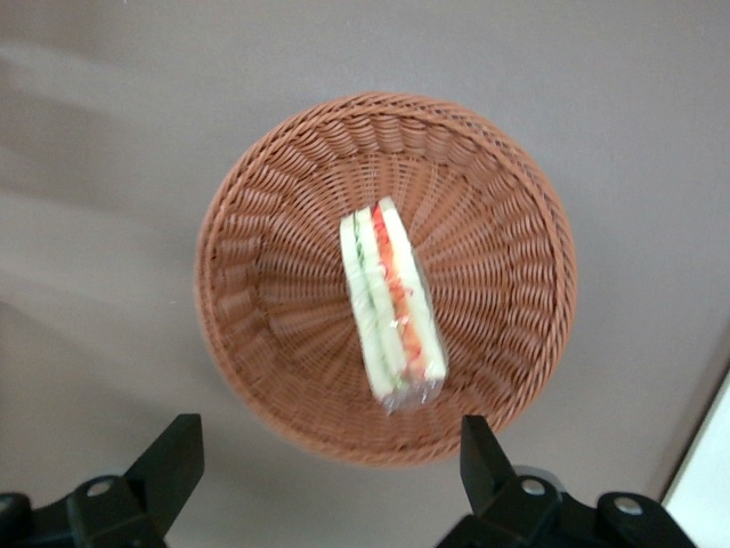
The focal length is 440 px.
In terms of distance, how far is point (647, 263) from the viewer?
0.378 metres

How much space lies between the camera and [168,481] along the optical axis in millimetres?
122

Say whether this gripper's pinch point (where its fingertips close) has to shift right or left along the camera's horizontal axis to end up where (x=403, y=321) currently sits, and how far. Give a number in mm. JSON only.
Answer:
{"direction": "right", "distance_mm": 35}

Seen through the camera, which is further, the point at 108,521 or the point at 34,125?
the point at 34,125

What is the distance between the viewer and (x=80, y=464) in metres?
0.445

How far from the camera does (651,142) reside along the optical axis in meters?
0.359

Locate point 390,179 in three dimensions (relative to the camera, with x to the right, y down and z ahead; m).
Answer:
(0.019, -0.082, 0.364)

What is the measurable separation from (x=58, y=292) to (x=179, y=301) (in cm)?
11.6

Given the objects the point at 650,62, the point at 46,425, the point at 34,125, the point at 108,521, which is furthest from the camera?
the point at 46,425

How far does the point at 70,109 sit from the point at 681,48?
50.4 cm

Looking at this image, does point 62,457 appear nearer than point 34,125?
No

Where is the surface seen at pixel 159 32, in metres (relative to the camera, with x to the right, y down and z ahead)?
(-0.173, -0.205, 0.364)

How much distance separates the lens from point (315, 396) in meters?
0.394

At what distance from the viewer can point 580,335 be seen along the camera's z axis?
0.393m

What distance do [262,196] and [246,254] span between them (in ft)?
0.169

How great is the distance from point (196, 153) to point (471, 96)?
0.237 m

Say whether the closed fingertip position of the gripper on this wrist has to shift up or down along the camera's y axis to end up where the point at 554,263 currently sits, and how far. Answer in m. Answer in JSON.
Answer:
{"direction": "up", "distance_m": 0.065}

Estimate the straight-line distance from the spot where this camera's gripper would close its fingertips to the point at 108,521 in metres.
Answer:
0.083

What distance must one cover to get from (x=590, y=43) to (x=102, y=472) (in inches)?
23.41

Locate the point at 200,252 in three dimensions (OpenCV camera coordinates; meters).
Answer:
(-0.130, -0.021, 0.341)

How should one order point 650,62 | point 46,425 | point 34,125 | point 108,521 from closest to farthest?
1. point 108,521
2. point 650,62
3. point 34,125
4. point 46,425

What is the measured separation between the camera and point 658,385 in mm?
398

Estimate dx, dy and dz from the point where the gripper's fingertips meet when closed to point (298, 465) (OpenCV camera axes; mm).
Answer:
(-56, 129, 269)

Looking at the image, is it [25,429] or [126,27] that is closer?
[126,27]

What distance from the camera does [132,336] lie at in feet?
1.365

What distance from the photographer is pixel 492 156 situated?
0.319 meters

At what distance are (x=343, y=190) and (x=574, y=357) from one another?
0.253 metres
